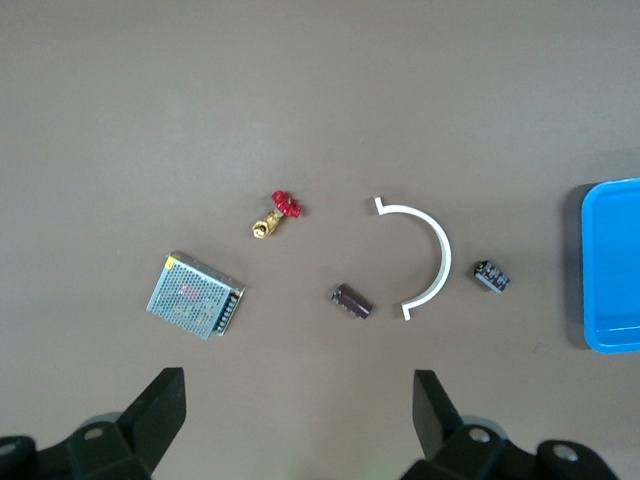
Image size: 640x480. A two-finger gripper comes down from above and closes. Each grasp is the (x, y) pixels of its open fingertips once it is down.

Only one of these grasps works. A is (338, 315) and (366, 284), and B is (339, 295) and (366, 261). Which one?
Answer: A

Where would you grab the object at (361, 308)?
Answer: [[343, 310], [360, 288]]

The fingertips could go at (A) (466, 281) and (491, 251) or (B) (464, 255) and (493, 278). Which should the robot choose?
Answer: A

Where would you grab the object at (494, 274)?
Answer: [[478, 286], [499, 262]]

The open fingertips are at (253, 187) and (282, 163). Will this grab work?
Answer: No

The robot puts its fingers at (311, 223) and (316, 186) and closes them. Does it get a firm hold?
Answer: No

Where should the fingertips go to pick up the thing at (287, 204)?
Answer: [[278, 214], [297, 194]]

